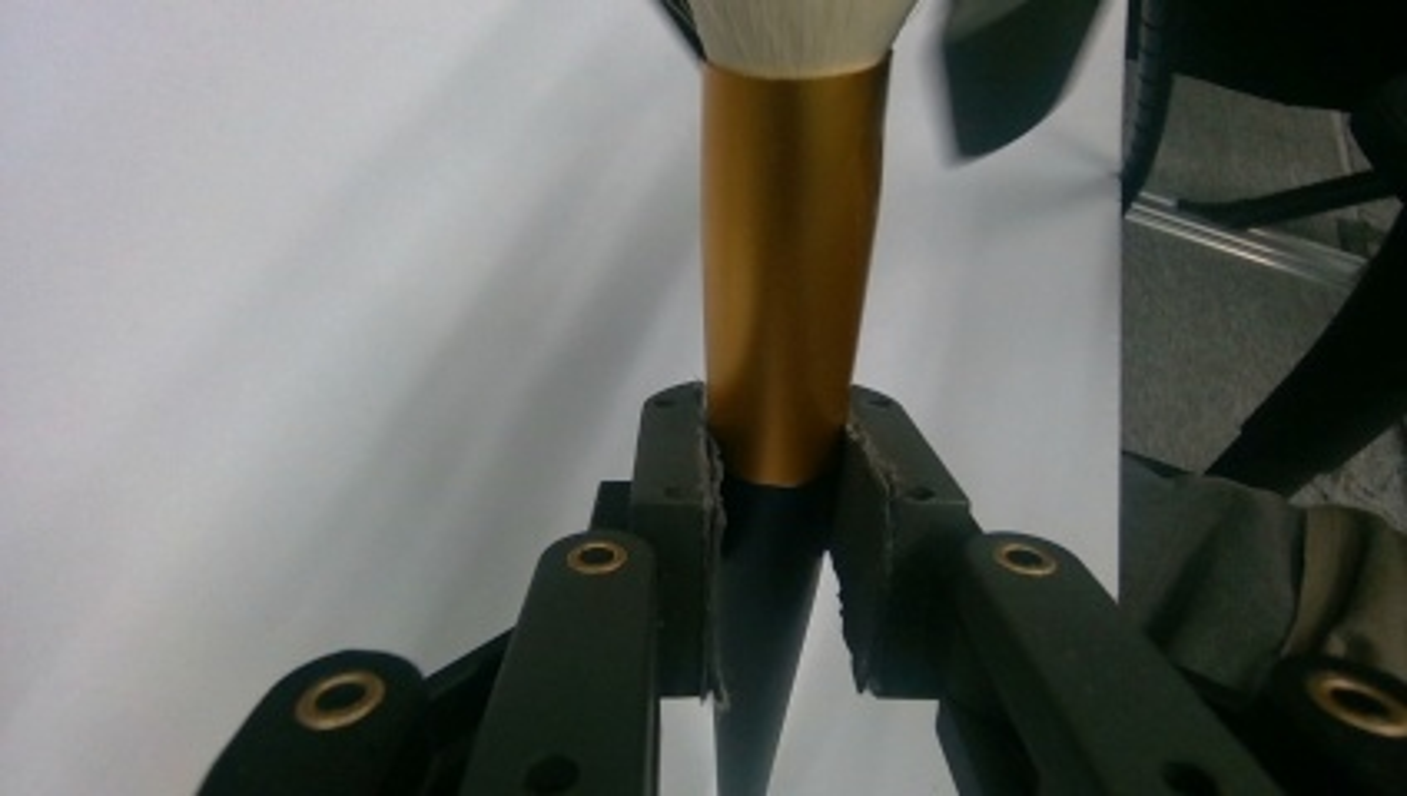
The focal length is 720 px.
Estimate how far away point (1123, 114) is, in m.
0.346
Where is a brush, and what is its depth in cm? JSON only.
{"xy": [794, 51], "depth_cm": 6.5}
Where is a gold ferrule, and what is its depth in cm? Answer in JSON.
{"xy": [794, 131], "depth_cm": 6.8}
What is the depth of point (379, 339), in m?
0.227
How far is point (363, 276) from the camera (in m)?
0.238
